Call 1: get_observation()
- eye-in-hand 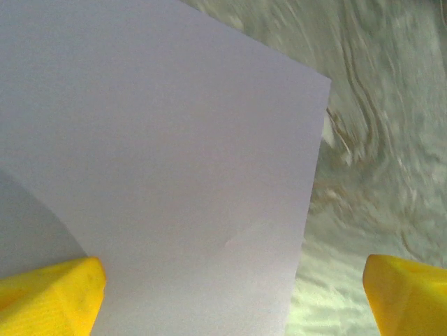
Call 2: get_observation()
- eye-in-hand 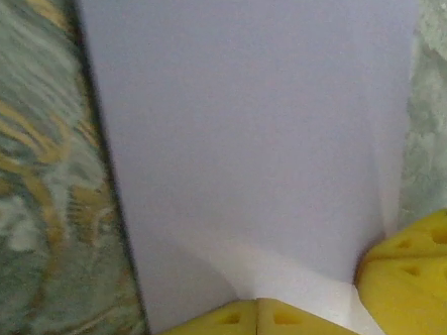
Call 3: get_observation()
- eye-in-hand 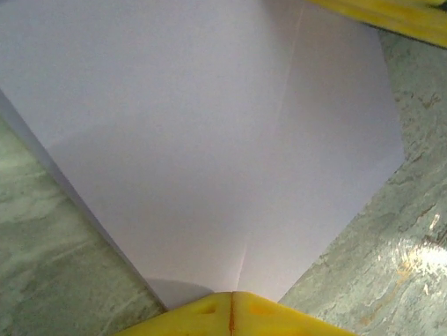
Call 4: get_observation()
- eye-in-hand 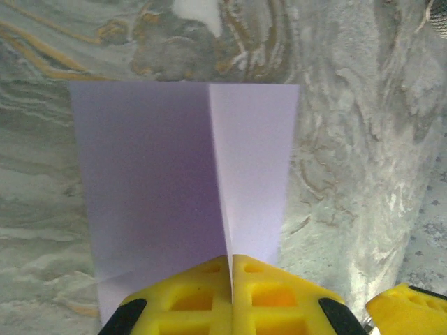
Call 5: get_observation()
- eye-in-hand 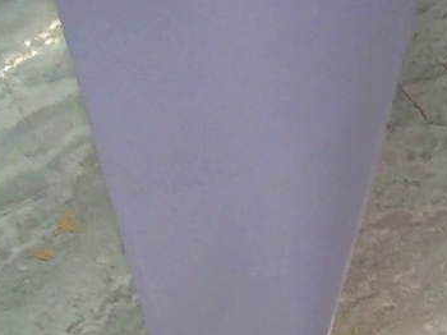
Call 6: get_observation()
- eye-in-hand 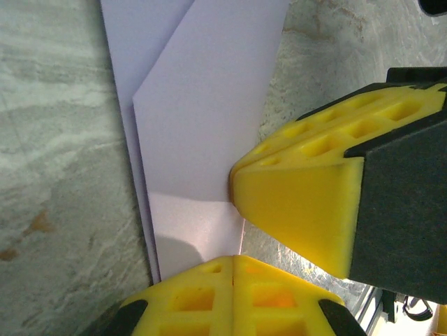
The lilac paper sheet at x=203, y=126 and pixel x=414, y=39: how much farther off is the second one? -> 16 cm
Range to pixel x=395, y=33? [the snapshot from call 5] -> 10 cm
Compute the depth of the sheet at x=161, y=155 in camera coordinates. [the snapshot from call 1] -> 10 cm
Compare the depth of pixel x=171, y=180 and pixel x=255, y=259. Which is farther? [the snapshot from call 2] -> pixel x=255, y=259
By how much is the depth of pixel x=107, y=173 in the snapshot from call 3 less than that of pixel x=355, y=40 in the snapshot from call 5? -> 3 cm
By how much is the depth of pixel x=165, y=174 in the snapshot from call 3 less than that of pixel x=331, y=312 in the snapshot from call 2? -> 4 cm
